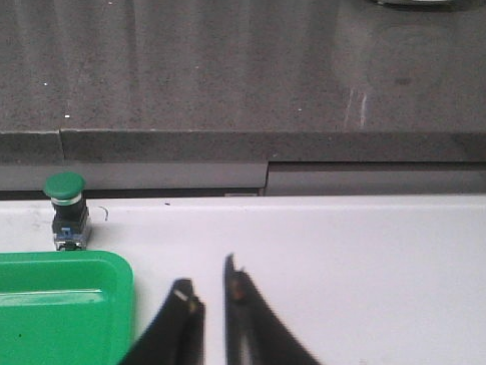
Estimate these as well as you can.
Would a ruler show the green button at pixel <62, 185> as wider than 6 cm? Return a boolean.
false

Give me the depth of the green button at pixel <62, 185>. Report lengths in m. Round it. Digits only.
0.47

